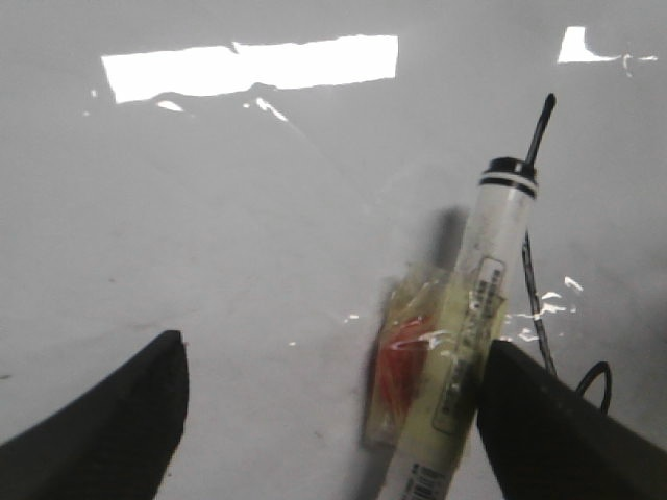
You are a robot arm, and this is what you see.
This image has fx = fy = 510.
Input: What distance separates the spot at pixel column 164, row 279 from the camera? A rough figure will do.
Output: Around 13 cm.
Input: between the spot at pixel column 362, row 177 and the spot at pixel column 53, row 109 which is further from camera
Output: The spot at pixel column 362, row 177.
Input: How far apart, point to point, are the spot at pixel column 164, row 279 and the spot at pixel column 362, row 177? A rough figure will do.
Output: Around 6 cm.
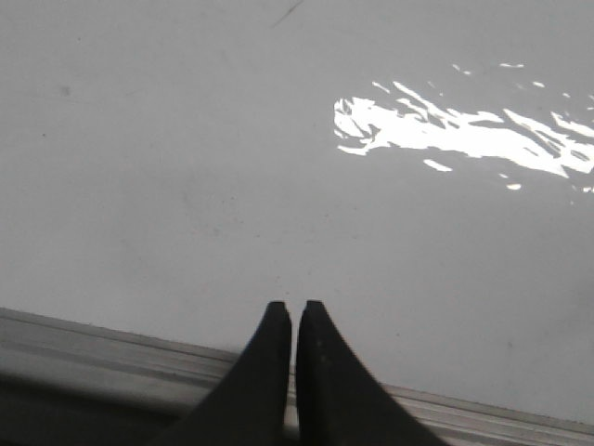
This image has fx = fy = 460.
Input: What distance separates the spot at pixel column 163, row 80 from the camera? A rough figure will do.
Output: Around 18 cm.
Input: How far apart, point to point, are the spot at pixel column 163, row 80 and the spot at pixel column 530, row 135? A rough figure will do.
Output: Around 14 cm.
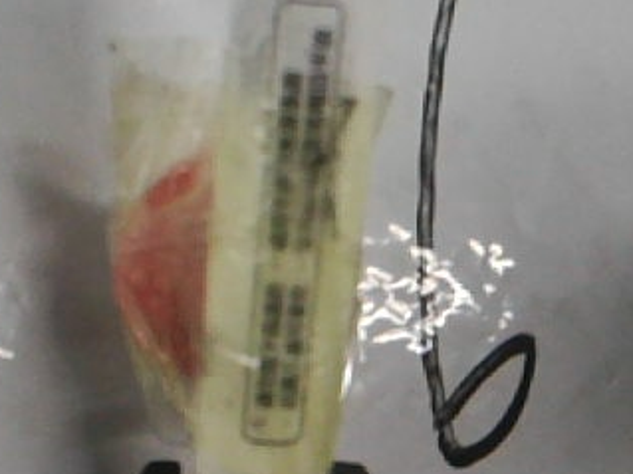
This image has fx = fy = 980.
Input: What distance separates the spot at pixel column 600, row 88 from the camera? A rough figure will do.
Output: Around 18 cm.
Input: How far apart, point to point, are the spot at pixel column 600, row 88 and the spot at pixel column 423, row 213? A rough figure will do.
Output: Around 5 cm.
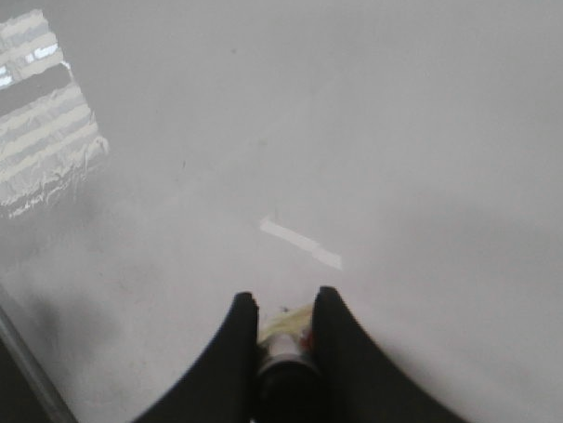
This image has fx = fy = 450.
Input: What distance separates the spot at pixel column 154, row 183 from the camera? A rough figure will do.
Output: Around 33 cm.
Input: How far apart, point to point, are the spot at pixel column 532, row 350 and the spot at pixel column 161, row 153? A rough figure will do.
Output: Around 25 cm.
